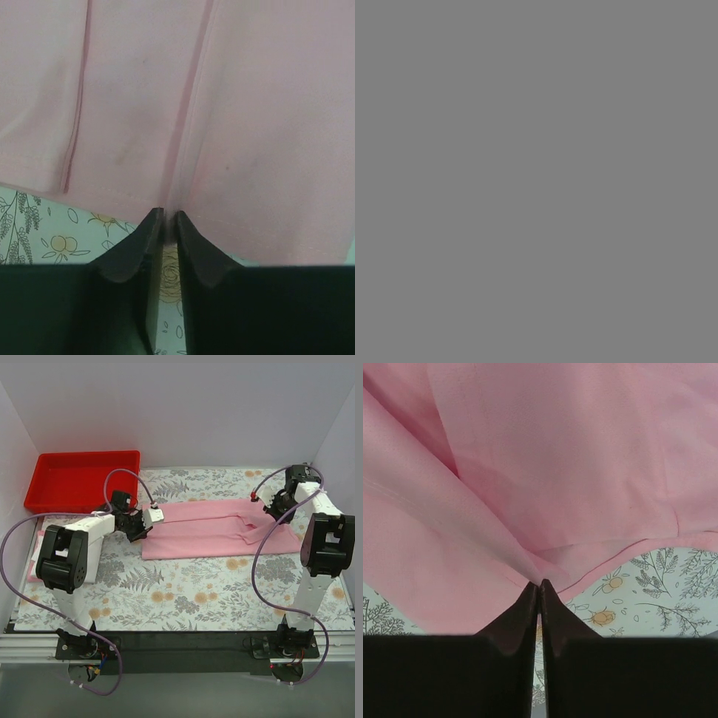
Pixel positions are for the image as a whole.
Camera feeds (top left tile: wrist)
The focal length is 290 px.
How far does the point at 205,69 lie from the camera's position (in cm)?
15.0

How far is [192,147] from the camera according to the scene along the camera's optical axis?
6.15 inches

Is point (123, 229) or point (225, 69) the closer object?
point (225, 69)

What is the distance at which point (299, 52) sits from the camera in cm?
14.4

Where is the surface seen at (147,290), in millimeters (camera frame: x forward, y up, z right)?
(83, -33, -9)

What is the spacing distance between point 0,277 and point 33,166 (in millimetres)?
150

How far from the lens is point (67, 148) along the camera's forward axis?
0.163 meters

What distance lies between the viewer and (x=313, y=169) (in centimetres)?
15.1

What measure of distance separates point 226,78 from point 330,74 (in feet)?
0.165

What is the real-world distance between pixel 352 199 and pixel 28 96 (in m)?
0.185

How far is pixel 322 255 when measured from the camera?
157mm

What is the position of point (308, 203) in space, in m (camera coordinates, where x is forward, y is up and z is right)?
(0.154, -0.014, 0.069)

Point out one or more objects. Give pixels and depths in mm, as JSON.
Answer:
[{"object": "shirt", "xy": [273, 111], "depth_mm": 150}]

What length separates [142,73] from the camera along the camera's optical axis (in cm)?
15.5

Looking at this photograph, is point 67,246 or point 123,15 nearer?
point 123,15

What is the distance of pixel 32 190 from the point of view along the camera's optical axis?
0.169 m

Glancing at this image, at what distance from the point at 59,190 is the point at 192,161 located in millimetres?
79
